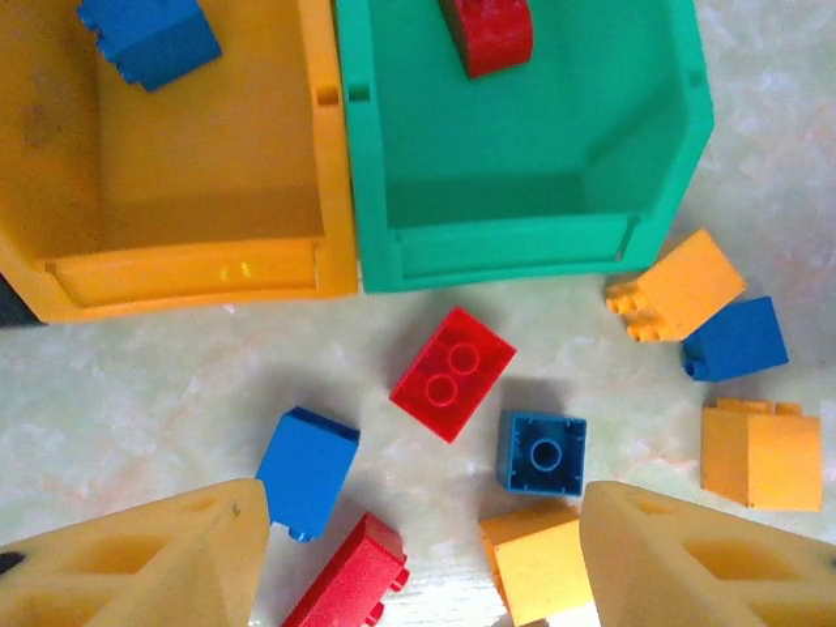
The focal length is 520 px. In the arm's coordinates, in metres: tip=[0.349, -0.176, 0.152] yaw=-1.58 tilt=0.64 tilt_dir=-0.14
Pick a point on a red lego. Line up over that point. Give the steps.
Red lego: pixel (463, 359)
Spot straight below the gripper: (395, 416)
Gap right in the picture ≈ 0.027 m
Gap up in the picture ≈ 0.025 m
Picture right, in the arm's axes = (cos(yaw), sin(yaw)) = (cos(-1.58), sin(-1.58)) = (-0.009, -1.000)
Picture up, in the arm's axes = (-sin(yaw), cos(yaw)) = (1.000, -0.009)
Move = gap right × picture right + gap up × picture up = 0.027 × (-0.009, -1.000) + 0.025 × (1.000, -0.009) = (0.025, -0.027) m
Goal = tip + move = (0.349, -0.176) + (0.025, -0.027) = (0.374, -0.203) m
Distance to move = √(0.025² + (-0.027)²) = 0.037 m
Lined up before moving (within 0.02 m)? 0.037 ≥ 0.02, so no
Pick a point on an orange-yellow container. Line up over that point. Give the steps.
Orange-yellow container: pixel (192, 192)
Spot straight below the gripper: (395, 416)
Gap right in the picture ≈ -0.093 m
Gap up in the picture ≈ 0.098 m
Picture right, in the arm's axes = (cos(yaw), sin(yaw)) = (cos(-1.58), sin(-1.58)) = (-0.009, -1.000)
Picture up, in the arm's axes = (-sin(yaw), cos(yaw)) = (1.000, -0.009)
Move = gap right × picture right + gap up × picture up = -0.093 × (-0.009, -1.000) + 0.098 × (1.000, -0.009) = (0.099, 0.092) m
Goal = tip + move = (0.349, -0.176) + (0.099, 0.092) = (0.448, -0.084) m
Distance to move = √(0.099² + 0.092²) = 0.135 m
Lined up before moving (within 0.02 m)? 0.135 ≥ 0.02, so no
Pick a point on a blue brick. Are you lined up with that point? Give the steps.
Blue brick: pixel (311, 450)
Spot straight below the gripper: (395, 416)
Gap right in the picture ≈ -0.033 m
Gap up in the picture ≈ -0.010 m
Picture right, in the arm's axes = (cos(yaw), sin(yaw)) = (cos(-1.58), sin(-1.58)) = (-0.009, -1.000)
Picture up, in the arm's axes = (-sin(yaw), cos(yaw)) = (1.000, -0.009)
Move = gap right × picture right + gap up × picture up = -0.033 × (-0.009, -1.000) + (-0.010) × (1.000, -0.009) = (-0.010, 0.033) m
Goal = tip + move = (0.349, -0.176) + (-0.010, 0.033) = (0.339, -0.143) m
Distance to move = √((-0.010)² + 0.033²) = 0.034 m
Lined up (within 0.02 m)? 0.034 ≥ 0.02, so no
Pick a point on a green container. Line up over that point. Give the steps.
Green container: pixel (546, 166)
Spot straight below the gripper: (395, 416)
Gap right in the picture ≈ 0.069 m
Gap up in the picture ≈ 0.118 m
Picture right, in the arm's axes = (cos(yaw), sin(yaw)) = (cos(-1.58), sin(-1.58)) = (-0.009, -1.000)
Picture up, in the arm's axes = (-sin(yaw), cos(yaw)) = (1.000, -0.009)
Move = gap right × picture right + gap up × picture up = 0.069 × (-0.009, -1.000) + 0.118 × (1.000, -0.009) = (0.117, -0.070) m
Goal = tip + move = (0.349, -0.176) + (0.117, -0.070) = (0.466, -0.246) m
Distance to move = √(0.117² + (-0.070)²) = 0.136 m
Lined up before moving (within 0.02 m)? 0.136 ≥ 0.02, so no
